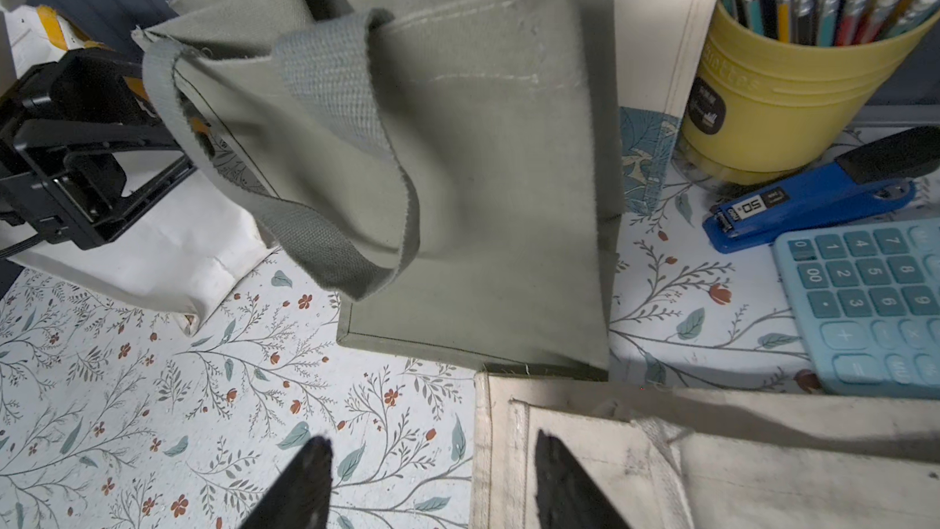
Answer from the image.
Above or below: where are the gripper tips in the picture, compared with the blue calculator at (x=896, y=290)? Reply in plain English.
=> In the picture, the gripper tips are below the blue calculator at (x=896, y=290).
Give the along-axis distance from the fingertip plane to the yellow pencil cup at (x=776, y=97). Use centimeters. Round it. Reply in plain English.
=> Along the gripper's pointing direction, the yellow pencil cup at (x=776, y=97) lies ahead of the fingertips by 22 cm.
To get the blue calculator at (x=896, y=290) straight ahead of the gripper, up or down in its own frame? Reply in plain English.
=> To aim directly at the blue calculator at (x=896, y=290), the end effector must shift, in its own frame, down.
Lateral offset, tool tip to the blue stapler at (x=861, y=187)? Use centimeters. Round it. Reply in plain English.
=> The off-center distance of the blue stapler at (x=861, y=187) from the gripper centerline is 32 cm right.
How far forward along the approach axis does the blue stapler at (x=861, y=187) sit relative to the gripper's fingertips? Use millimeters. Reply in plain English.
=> Counting only the direction the gripper points, the blue stapler at (x=861, y=187) is ahead of the jaw tips by 221 mm.
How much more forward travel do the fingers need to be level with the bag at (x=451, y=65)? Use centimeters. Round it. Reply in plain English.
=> Looking down the gripper's axis, the fingertips are behind the bag at (x=451, y=65) by 6 cm.
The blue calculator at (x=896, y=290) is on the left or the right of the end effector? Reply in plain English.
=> The blue calculator at (x=896, y=290) is positioned to the gripper's right.
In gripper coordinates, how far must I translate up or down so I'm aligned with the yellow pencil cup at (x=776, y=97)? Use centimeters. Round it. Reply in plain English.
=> In the gripper's frame, the vertical correction needed to align with the yellow pencil cup at (x=776, y=97) is 5 cm up.
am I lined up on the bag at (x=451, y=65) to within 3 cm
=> No
